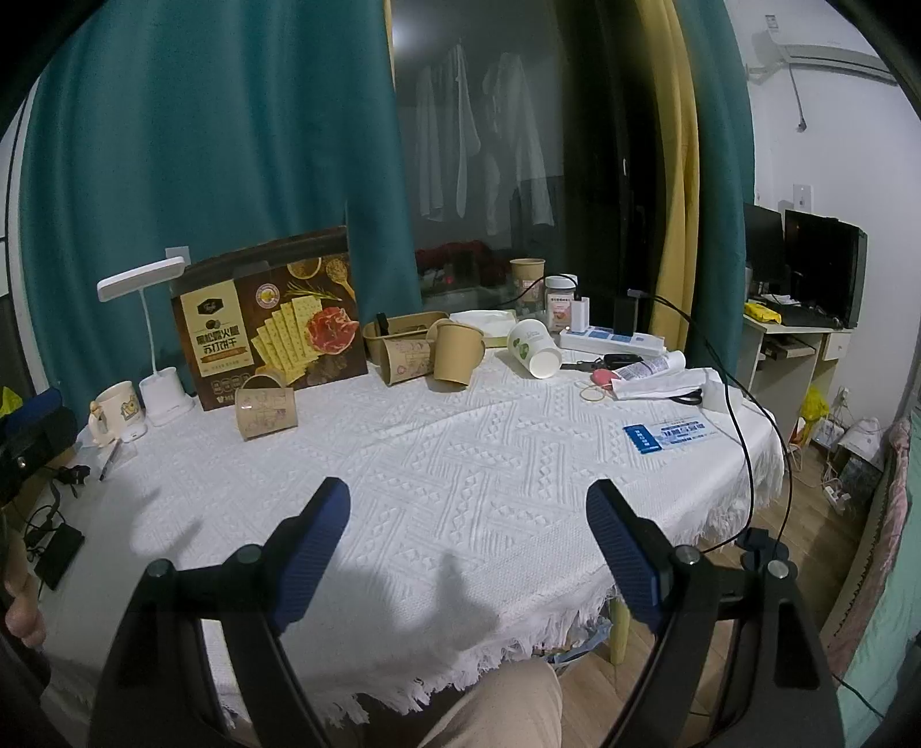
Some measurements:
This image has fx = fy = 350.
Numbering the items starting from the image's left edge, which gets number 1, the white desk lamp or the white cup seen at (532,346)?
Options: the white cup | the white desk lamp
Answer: the white desk lamp
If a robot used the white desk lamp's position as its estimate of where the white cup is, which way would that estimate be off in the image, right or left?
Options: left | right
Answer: left
